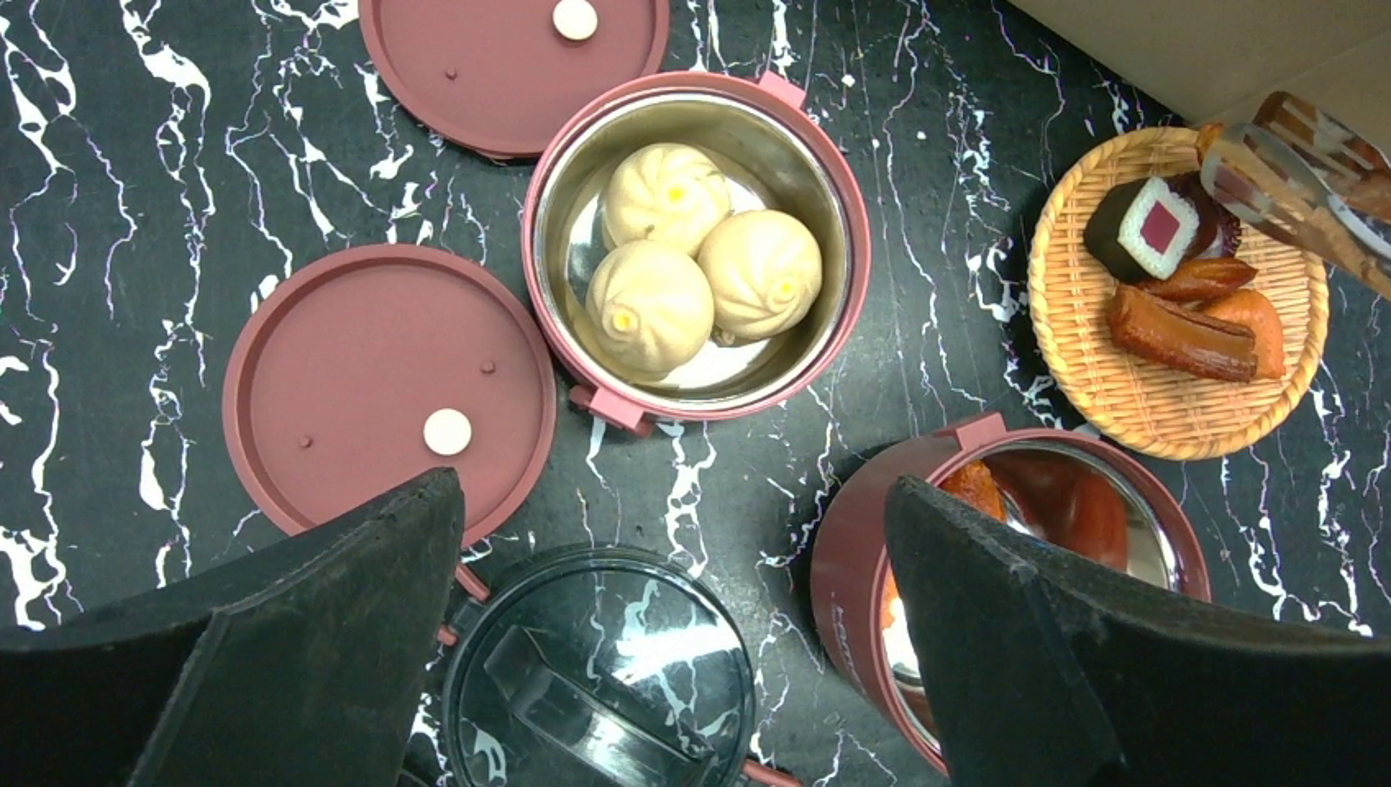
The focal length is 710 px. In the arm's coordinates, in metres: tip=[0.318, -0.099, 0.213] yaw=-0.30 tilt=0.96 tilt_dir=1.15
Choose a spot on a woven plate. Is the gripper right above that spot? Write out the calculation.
Woven plate: at (1180, 417)
Spot straight below the gripper: (608, 466)
Gap right in the picture: about 0.303 m
Gap up in the picture: about 0.026 m
Picture right, in the arm's axes = (cos(yaw), sin(yaw)) = (cos(-0.30), sin(-0.30)) = (0.955, -0.296)
Picture up, in the arm's axes = (-sin(yaw), cos(yaw)) = (0.296, 0.955)
Move = gap right * picture right + gap up * picture up = 0.303 * (0.955, -0.296) + 0.026 * (0.296, 0.955) = (0.297, -0.065) m
Target = tip + move = (0.318, -0.099) + (0.297, -0.065) = (0.615, -0.164) m
Distance to move = sqrt(0.297^2 + (-0.065)^2) = 0.304 m
Lined up (within 0.02 m)? 0.304 >= 0.02, so no
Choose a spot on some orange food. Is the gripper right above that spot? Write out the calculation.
Orange food: at (1249, 310)
Spot straight below the gripper: (608, 466)
Gap right in the picture: about 0.330 m
Gap up in the picture: about 0.081 m
Picture right, in the arm's axes = (cos(yaw), sin(yaw)) = (cos(-0.30), sin(-0.30)) = (0.955, -0.296)
Picture up, in the arm's axes = (-sin(yaw), cos(yaw)) = (0.296, 0.955)
Move = gap right * picture right + gap up * picture up = 0.330 * (0.955, -0.296) + 0.081 * (0.296, 0.955) = (0.339, -0.020) m
Target = tip + move = (0.318, -0.099) + (0.339, -0.020) = (0.657, -0.119) m
Distance to move = sqrt(0.339^2 + (-0.020)^2) = 0.340 m
Lined up (within 0.02 m)? 0.340 >= 0.02, so no
